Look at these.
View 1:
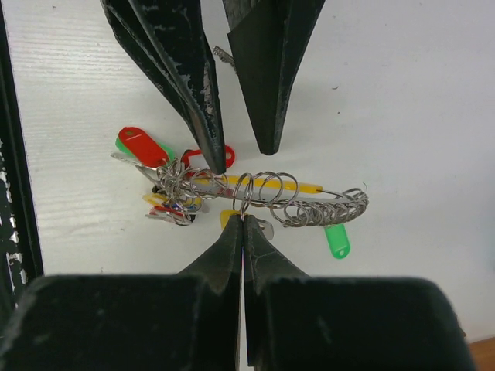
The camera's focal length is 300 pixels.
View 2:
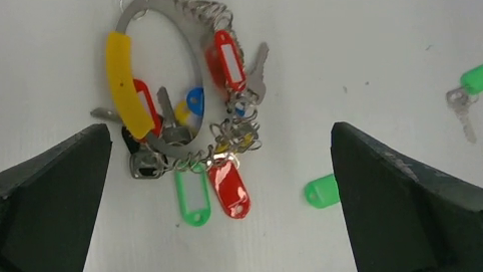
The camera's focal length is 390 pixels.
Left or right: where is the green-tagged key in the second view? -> right
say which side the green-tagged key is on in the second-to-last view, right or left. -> right
